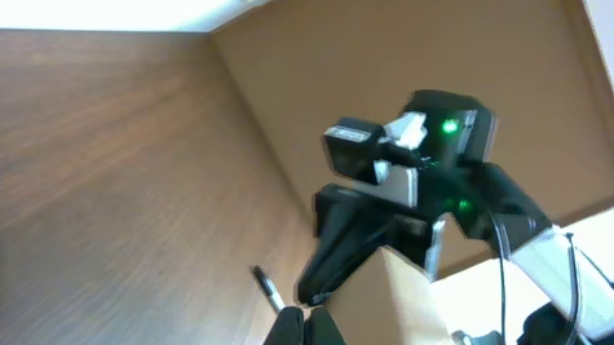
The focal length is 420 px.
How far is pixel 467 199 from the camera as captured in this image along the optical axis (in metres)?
0.371

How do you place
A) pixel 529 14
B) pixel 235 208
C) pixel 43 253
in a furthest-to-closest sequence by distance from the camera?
pixel 529 14
pixel 235 208
pixel 43 253

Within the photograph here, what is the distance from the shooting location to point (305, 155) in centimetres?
103.8

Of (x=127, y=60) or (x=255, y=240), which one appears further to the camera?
(x=255, y=240)

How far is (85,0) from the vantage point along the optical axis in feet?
1.361

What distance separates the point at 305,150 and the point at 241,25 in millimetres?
326

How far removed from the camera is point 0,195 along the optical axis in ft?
0.953

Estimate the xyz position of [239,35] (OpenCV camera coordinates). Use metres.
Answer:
(-0.153, -0.313, 0.963)

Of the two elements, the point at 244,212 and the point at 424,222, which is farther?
the point at 244,212

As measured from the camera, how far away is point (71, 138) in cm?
38.1

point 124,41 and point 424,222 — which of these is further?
point 124,41

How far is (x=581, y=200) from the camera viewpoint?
3.445 ft

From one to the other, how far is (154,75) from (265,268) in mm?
331

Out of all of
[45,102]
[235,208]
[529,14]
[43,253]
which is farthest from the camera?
[529,14]

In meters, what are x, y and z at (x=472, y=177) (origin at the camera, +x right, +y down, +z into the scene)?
(0.147, 0.005, 0.370)

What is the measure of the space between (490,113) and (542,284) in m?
0.199

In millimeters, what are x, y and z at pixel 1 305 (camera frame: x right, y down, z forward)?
(-188, 82, 257)

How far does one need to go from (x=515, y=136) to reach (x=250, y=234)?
708mm

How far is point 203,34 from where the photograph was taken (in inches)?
35.71

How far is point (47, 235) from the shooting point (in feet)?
1.018

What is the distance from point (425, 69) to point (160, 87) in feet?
2.009

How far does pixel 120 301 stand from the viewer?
1.144 feet

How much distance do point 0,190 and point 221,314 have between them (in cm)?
26.8
